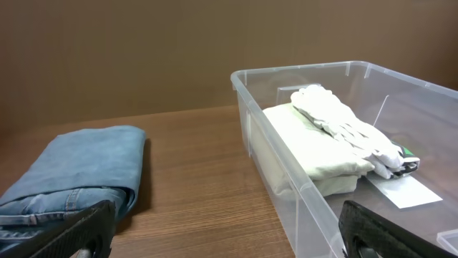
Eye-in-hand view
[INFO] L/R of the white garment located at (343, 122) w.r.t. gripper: right
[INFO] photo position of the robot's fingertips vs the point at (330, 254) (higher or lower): higher
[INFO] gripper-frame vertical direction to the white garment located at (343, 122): down
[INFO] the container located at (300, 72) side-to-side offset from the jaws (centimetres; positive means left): -13.5
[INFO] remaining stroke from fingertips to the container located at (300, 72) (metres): 0.378
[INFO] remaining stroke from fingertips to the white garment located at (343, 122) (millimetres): 234
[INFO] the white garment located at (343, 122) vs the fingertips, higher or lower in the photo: higher
